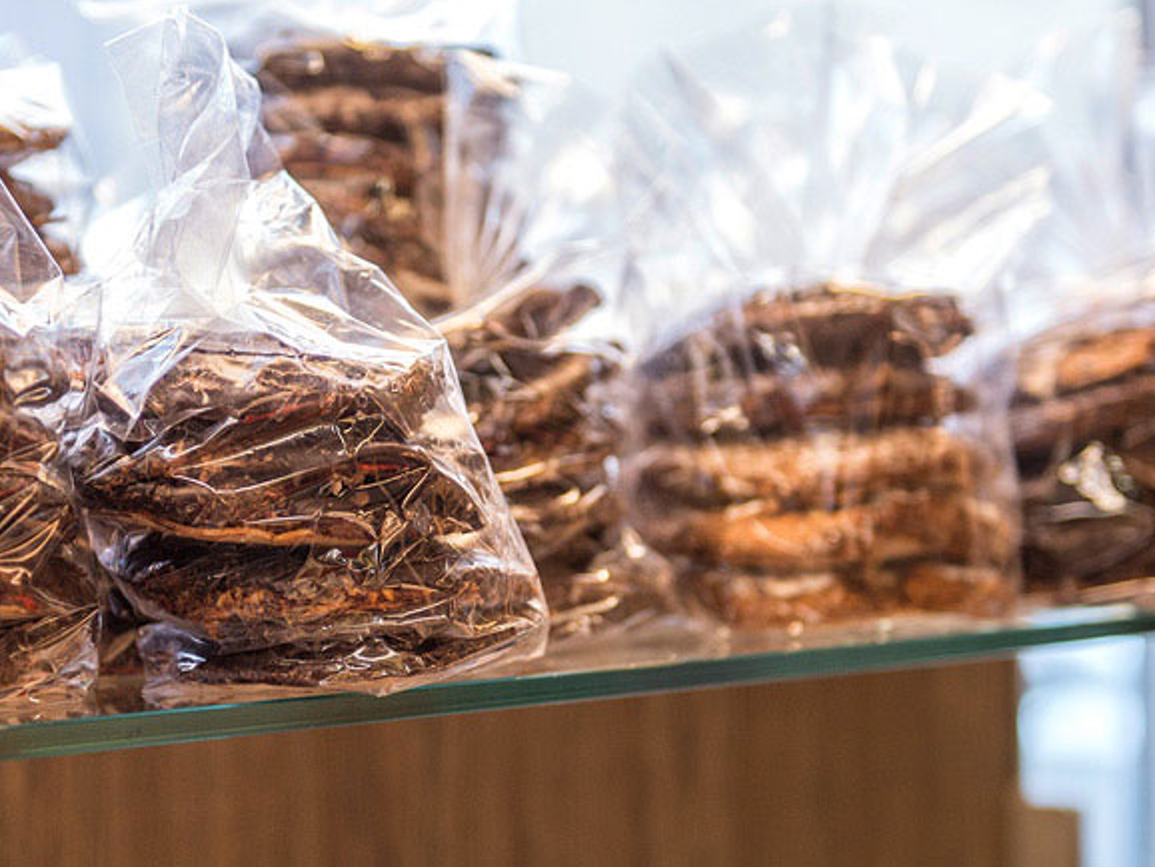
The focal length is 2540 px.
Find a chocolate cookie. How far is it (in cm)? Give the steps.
Location: (320, 592)
Edge pixels: (124, 588), (534, 592)
Span in pixels = √((534 - 124)² + (592 - 588)²) = 410 px
Actual span ≈ 9.5 cm
Distance = focal length × actual span / span in pixels = 2540 × 9.5 / 410 = 58.9 cm
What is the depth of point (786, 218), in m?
0.764
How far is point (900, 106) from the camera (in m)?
0.782
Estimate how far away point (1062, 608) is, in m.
0.757
